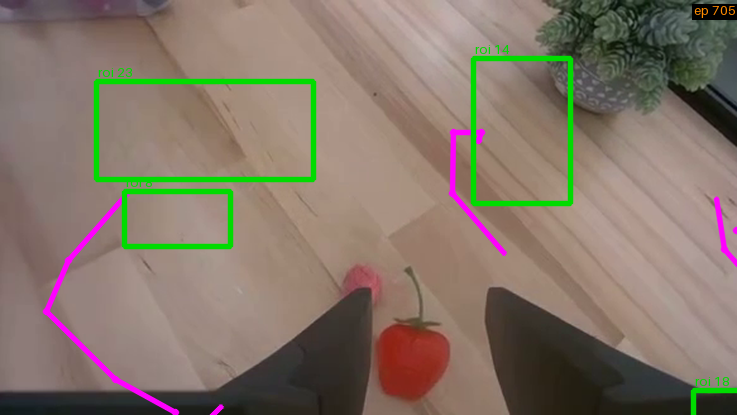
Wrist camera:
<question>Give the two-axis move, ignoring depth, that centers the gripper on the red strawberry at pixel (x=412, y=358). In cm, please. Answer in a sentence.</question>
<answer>Shift it 0.2 cm left and 8.5 cm down.</answer>
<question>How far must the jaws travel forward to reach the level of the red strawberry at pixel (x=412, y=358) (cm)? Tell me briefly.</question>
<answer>About 8.5 cm.</answer>
